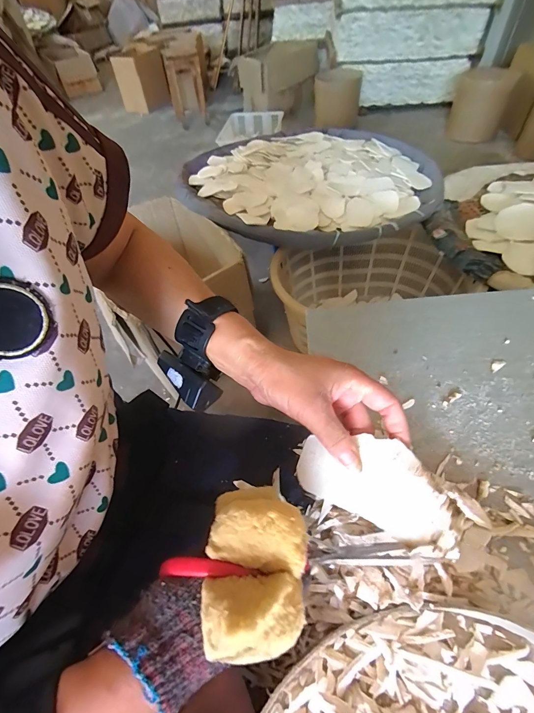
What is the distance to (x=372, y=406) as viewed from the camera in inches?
10.72

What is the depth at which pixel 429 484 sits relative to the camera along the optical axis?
0.773 feet

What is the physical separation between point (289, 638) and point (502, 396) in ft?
1.116

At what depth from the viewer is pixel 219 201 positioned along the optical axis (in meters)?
1.130

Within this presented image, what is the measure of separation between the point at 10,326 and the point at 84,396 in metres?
0.051

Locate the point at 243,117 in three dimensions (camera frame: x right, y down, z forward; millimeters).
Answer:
(-172, -1708, 2430)

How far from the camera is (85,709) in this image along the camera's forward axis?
0.160m

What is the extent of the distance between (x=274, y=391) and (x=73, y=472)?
0.463 ft

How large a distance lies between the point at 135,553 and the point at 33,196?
0.267m

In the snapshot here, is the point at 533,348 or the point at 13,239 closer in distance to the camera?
the point at 13,239

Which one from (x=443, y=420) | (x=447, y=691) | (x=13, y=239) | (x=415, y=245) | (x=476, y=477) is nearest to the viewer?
(x=13, y=239)

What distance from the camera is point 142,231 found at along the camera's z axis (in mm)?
336

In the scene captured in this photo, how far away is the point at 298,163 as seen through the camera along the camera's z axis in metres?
1.307

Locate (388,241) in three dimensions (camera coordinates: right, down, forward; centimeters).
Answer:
(40.8, -38.4, 114.4)

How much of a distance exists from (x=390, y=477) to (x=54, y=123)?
325 millimetres

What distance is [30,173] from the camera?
0.158m

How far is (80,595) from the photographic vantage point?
229 mm

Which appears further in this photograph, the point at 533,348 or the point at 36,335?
the point at 533,348

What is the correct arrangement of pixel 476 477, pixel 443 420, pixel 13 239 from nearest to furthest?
pixel 13 239, pixel 476 477, pixel 443 420

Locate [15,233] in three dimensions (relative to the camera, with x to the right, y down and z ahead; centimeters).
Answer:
(-11.4, -5.5, 15.1)

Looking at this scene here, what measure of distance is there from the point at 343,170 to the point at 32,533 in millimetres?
1348

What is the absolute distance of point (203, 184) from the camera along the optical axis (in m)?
1.214

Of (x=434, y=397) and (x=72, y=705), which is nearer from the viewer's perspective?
(x=72, y=705)
